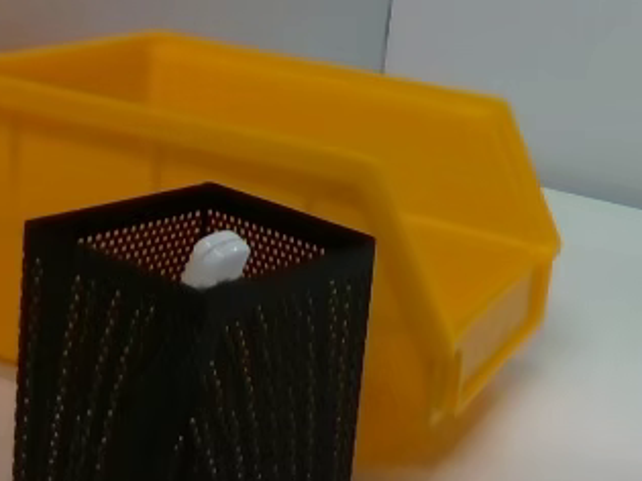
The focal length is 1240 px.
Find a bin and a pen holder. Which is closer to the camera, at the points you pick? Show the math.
Bin: pixel (418, 166), depth ≈ 55.3 cm
Pen holder: pixel (186, 418), depth ≈ 32.1 cm
Depths: 32.1 < 55.3
Closer: pen holder
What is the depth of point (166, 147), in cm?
44.7
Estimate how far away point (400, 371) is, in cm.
43.8
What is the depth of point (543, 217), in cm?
54.7
